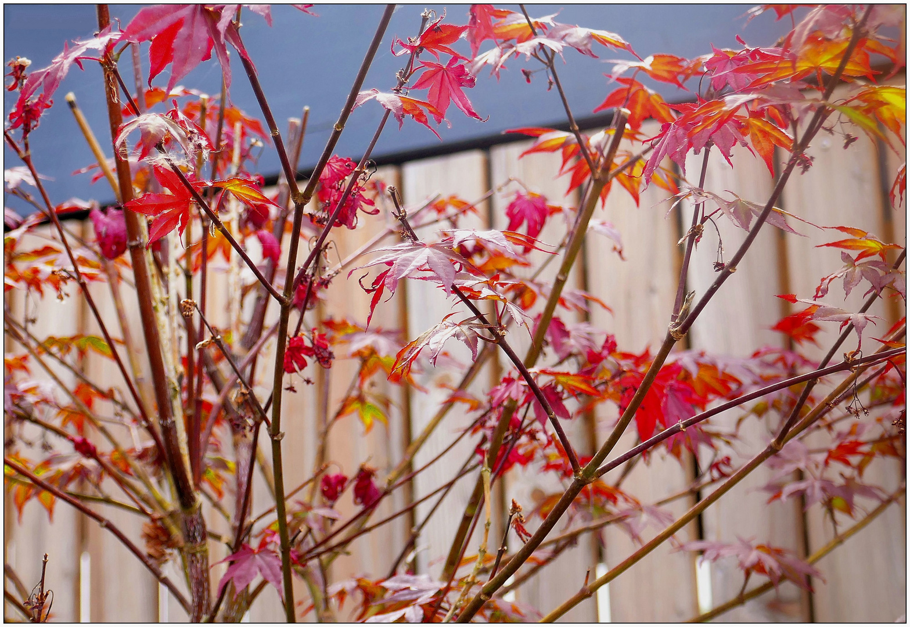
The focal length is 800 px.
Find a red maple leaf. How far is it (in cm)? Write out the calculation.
Location: (659, 68)
Edge pixels: (613, 67), (694, 69)
Size in pixels = sqrt((694 - 613)^2 + (69 - 67)^2) = 81 px
True size ≈ 7.0 cm
Depth = focal length * true size / size in pixels = 800 * 7.0 / 81 = 69.1 cm
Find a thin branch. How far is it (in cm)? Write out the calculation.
Location: (287, 287)
Edge pixels: (287, 619), (388, 9)
Size in pixels = sqrt((388 - 287)^2 + (619 - 9)^2) = 618 px
True size ≈ 42.9 cm
Depth = focal length * true size / size in pixels = 800 * 42.9 / 618 = 55.5 cm
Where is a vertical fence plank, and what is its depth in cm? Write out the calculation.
Location: (882, 539)
Edge pixels: (835, 94), (864, 619)
Size in pixels = sqrt((864 - 835)^2 + (619 - 94)^2) = 526 px
True size ≈ 64.5 cm
Depth = focal length * true size / size in pixels = 800 * 64.5 / 526 = 98.1 cm
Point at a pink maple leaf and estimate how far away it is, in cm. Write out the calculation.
Location: (252, 568)
Edge pixels: (215, 562), (280, 566)
Size in pixels = sqrt((280 - 215)^2 + (566 - 562)^2) = 65 px
True size ≈ 5.6 cm
Depth = focal length * true size / size in pixels = 800 * 5.6 / 65 = 68.9 cm
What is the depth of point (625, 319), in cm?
106.9
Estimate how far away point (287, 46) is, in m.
1.084
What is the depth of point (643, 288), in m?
1.063
